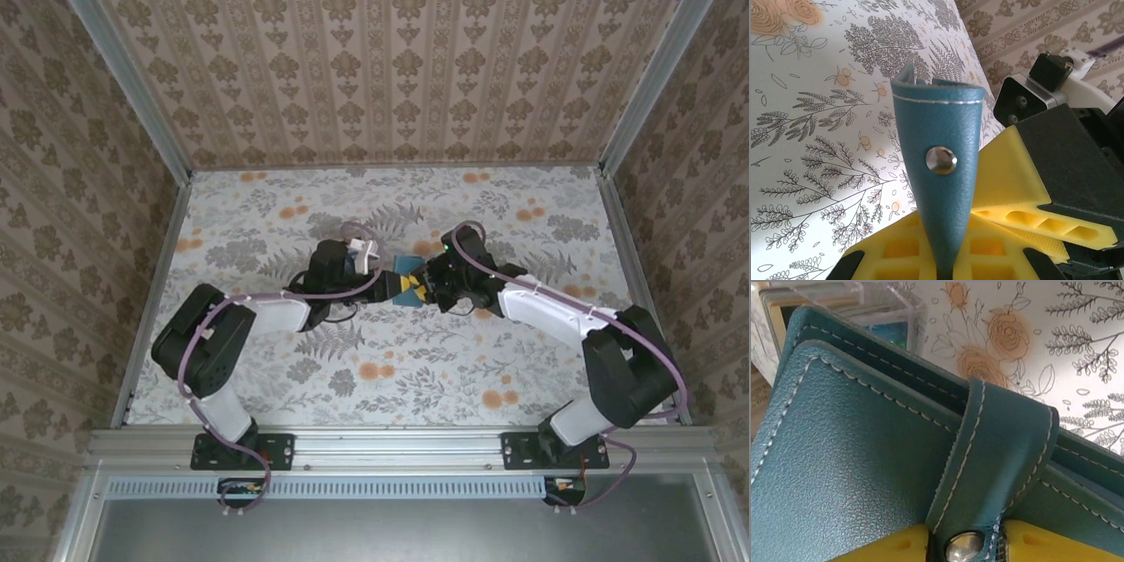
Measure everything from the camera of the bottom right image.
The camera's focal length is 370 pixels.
vertical distance from gripper axis to the card holder at pixel (854,481) (tool frame)? No need to be exact.
2 cm up
How should I move, left or right, to get my gripper in line with the card holder at pixel (854,481)?
left
